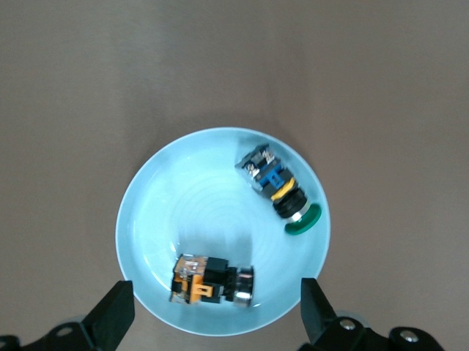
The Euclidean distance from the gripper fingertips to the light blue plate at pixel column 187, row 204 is 4.0 in.
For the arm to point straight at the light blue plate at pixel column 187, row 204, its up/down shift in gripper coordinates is 1.2 in up.
